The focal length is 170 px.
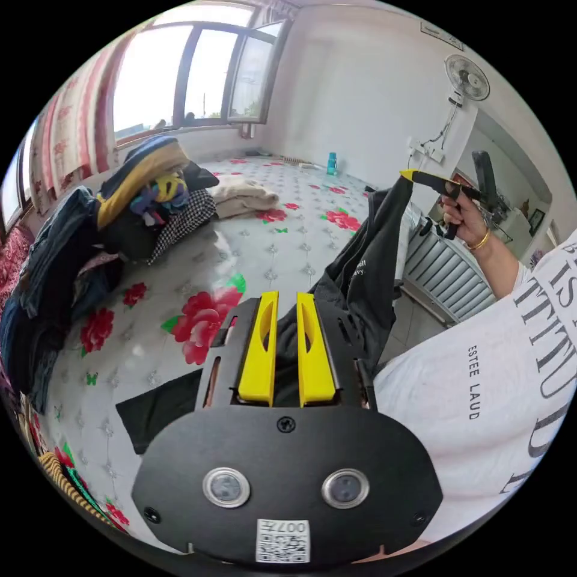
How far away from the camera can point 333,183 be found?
1472 millimetres

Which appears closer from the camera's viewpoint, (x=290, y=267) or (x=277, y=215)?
(x=290, y=267)

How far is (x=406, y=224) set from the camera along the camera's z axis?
4.019ft

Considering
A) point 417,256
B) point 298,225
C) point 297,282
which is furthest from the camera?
point 417,256

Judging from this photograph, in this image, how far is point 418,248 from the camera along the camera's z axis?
64.76 inches

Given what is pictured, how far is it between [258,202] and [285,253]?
37.9cm

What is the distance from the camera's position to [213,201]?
54.0cm

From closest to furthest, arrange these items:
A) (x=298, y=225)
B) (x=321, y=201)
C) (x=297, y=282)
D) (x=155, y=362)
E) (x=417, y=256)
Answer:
(x=155, y=362)
(x=297, y=282)
(x=298, y=225)
(x=321, y=201)
(x=417, y=256)

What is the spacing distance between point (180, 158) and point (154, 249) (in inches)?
11.98

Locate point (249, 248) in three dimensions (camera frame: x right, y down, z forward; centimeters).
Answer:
(-15.8, -16.5, 61.4)

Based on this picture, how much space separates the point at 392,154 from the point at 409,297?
1824 millimetres

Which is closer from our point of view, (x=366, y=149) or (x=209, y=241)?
(x=209, y=241)

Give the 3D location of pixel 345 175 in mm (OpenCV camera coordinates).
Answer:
(658, -1394, 1684)

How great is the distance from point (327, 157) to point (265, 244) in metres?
1.83

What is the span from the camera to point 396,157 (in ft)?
4.01

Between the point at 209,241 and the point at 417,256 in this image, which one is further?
the point at 417,256

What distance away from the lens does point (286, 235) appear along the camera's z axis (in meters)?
0.71

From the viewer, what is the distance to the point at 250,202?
764 millimetres

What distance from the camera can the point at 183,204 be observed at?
398mm

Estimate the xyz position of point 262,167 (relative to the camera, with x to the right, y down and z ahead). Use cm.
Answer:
(-28.9, -125.6, 142.8)

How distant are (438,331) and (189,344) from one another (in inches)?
104.59

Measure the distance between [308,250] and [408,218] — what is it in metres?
1.39

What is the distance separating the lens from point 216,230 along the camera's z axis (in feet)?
2.16
